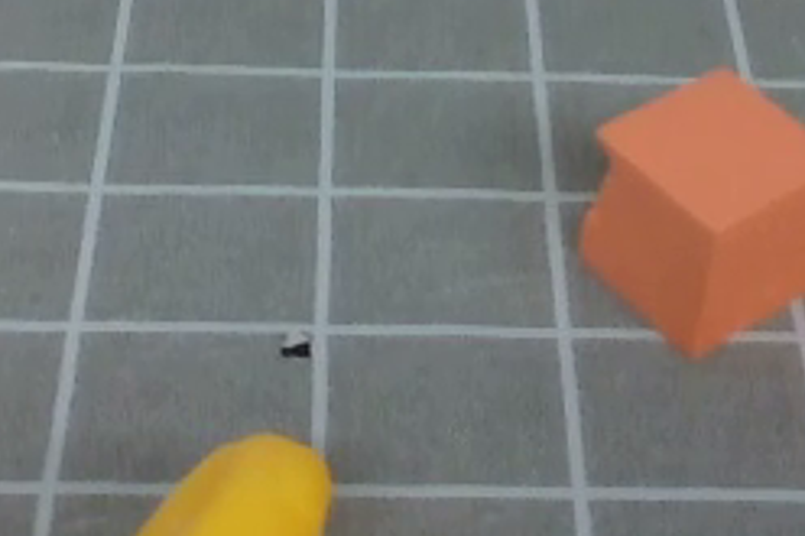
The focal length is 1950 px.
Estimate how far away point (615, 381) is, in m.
0.399
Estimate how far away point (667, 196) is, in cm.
38.5
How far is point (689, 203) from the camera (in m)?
0.382
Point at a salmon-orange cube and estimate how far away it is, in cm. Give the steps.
Location: (712, 219)
Endpoints: (627, 297), (787, 118)
Size in pixels = √((787 - 627)² + (297 - 118)²) = 240 px
Real size ≈ 5.0 cm
Distance = focal length · real size / size in pixels = 1950 · 5.0 / 240 = 40.6 cm
